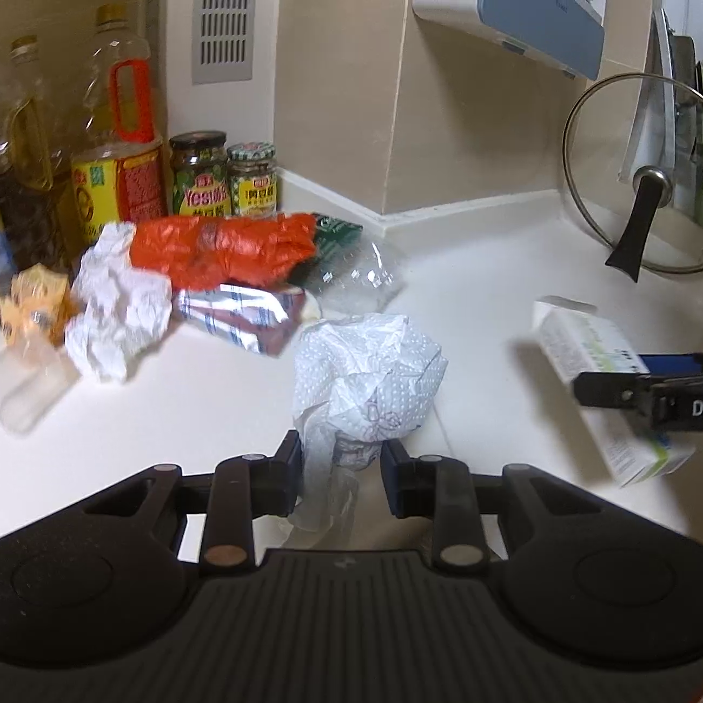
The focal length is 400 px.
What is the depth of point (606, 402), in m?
0.169
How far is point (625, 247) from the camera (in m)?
0.477
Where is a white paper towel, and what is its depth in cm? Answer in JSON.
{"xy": [368, 377], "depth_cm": 14.0}
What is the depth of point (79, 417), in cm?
23.4
